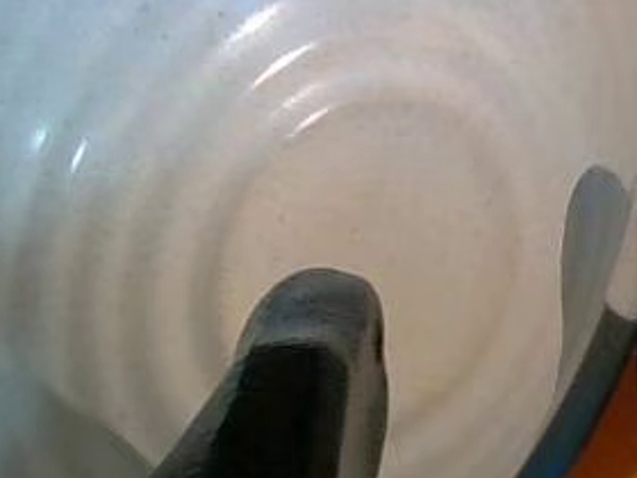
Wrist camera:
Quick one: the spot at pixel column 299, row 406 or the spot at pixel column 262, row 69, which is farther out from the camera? The spot at pixel column 262, row 69
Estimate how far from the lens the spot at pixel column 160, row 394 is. About 18.5 centimeters
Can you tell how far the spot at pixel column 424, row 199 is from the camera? About 16.5 centimeters
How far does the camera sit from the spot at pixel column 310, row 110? About 18.9 centimeters
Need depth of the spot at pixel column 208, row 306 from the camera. About 18.8 centimeters
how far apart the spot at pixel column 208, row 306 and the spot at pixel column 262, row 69 About 5.0 centimeters
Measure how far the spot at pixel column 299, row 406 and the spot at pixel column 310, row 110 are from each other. About 12.1 centimeters
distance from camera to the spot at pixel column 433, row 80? About 17.0 centimeters
